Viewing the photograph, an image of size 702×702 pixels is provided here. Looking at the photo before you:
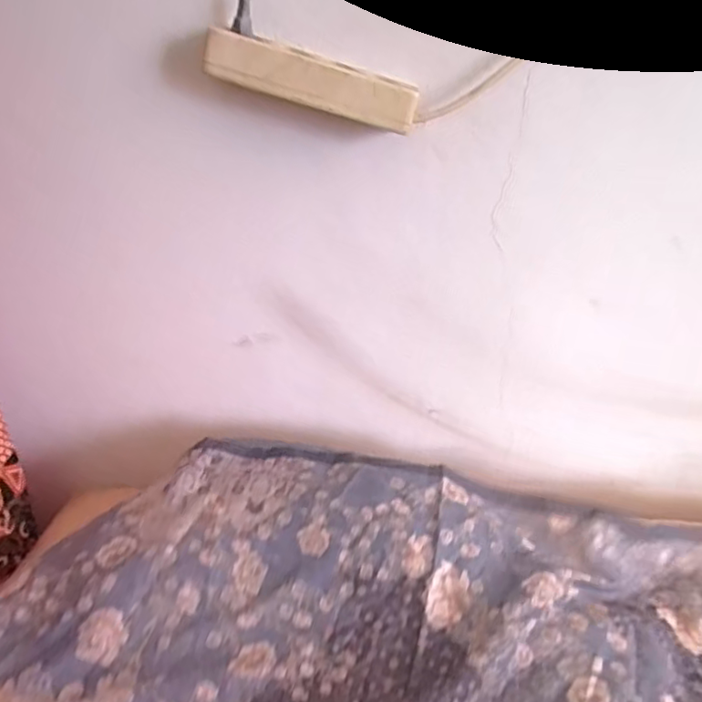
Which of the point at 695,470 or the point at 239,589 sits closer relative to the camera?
the point at 239,589

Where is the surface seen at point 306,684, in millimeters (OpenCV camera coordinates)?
(-43, 321, 580)

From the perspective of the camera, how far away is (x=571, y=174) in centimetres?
63.7

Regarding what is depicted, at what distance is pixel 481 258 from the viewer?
693 millimetres

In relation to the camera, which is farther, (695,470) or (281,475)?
(695,470)

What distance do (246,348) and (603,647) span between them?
0.528 meters

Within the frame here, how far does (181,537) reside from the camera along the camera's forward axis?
26.47 inches

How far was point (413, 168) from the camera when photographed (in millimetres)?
640

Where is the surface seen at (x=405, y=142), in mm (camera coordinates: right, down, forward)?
(56, -215, 621)

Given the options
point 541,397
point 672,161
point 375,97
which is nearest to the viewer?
point 375,97

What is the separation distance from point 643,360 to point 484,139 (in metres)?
0.352

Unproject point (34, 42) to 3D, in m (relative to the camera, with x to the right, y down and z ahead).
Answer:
(-0.416, -0.405, 0.790)

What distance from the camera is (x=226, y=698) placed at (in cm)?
56.7

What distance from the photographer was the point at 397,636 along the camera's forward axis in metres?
0.601

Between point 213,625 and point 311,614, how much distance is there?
101 millimetres

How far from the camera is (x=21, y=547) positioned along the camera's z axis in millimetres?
809

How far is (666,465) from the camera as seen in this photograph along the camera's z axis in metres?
0.834

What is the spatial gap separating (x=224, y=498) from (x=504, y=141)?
0.501 meters

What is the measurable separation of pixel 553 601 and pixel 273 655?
290mm

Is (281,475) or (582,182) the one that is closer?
(582,182)

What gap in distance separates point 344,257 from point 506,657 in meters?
0.454

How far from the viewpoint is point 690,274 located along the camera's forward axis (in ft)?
2.233

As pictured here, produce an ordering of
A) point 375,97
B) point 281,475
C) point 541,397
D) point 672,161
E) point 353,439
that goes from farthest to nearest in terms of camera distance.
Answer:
point 353,439
point 541,397
point 281,475
point 672,161
point 375,97
